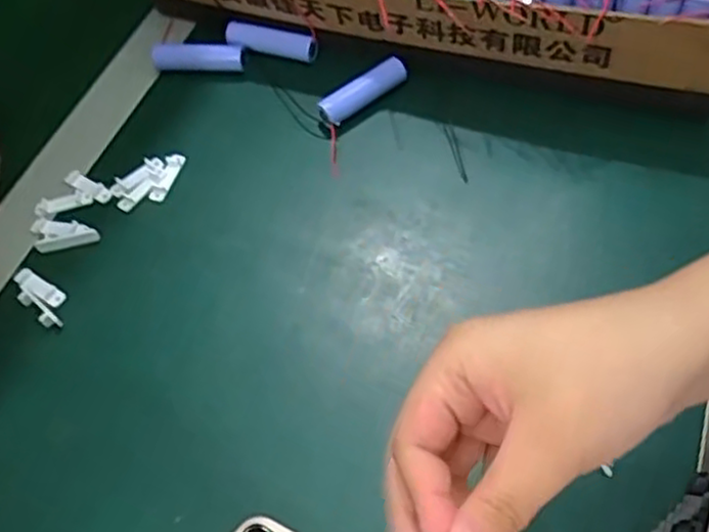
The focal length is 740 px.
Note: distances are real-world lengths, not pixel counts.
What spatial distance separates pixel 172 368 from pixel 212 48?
0.242 metres

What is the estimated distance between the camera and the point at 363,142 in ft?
1.605

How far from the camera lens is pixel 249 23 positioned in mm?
529

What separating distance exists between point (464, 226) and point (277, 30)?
204mm

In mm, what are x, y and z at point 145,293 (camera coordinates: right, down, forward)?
(-121, 16, 436)

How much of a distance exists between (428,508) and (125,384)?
222 mm

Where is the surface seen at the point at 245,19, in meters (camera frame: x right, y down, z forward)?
(-0.078, -0.175, 0.531)

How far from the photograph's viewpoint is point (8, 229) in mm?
472

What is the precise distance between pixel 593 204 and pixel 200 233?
241 mm

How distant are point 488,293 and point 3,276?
287 mm

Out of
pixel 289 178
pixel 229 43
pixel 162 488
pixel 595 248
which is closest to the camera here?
pixel 162 488

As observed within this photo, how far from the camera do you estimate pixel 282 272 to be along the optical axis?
1.430ft

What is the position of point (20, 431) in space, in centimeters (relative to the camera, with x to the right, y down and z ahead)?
(-17.5, 8.7, 39.7)

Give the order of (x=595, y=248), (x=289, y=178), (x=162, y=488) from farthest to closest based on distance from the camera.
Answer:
(x=289, y=178)
(x=595, y=248)
(x=162, y=488)

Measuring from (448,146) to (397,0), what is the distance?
0.317 feet

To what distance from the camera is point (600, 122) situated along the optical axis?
47.0 cm

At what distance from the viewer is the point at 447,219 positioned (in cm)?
44.5

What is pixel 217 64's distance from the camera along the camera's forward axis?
526 mm

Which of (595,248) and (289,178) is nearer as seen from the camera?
(595,248)

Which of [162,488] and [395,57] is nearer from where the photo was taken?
[162,488]

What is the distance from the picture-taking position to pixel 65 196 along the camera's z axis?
0.481 m

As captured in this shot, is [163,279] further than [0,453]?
Yes

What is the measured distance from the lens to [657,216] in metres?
0.436
